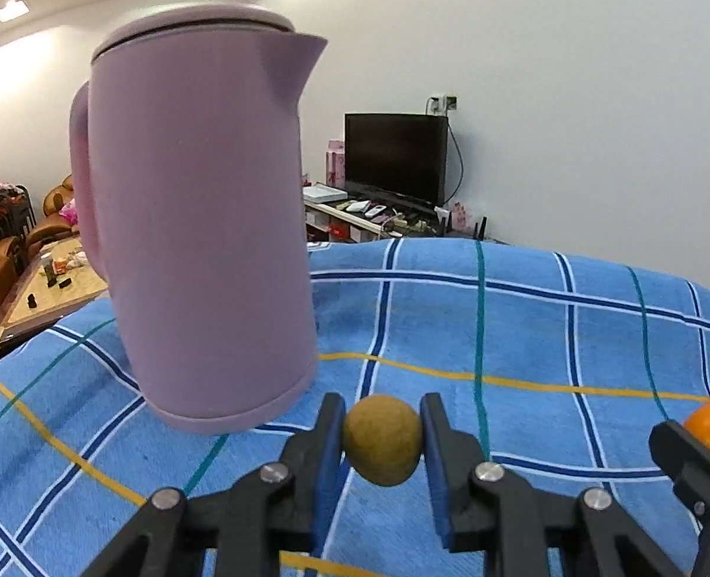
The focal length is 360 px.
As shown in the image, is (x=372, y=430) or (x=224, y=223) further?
(x=224, y=223)

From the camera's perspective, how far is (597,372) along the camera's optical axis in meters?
0.227

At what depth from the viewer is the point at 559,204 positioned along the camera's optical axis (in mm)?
1261

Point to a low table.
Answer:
(33, 294)

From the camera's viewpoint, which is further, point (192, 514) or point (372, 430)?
point (372, 430)

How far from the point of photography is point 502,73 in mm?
1280

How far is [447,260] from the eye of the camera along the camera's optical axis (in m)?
0.295

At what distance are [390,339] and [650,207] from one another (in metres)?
1.260

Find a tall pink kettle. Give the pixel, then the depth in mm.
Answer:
(198, 230), 155 mm

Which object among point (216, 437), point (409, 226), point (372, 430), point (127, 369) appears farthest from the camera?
point (409, 226)

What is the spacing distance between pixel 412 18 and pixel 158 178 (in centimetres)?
206.2

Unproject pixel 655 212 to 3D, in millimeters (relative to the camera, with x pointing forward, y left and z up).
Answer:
(925, -1053, 299)

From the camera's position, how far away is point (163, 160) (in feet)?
0.449

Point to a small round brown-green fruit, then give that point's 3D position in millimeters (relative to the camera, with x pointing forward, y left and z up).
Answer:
(383,447), at (96, -8, -46)

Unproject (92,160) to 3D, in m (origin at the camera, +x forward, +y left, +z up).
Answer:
(0.141, 0.136, 0.068)

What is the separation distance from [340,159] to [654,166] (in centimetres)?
179.4

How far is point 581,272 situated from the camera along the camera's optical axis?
0.273 m

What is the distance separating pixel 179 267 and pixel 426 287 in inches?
7.40

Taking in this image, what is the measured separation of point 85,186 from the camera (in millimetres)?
197

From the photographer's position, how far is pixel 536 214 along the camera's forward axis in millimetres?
1361
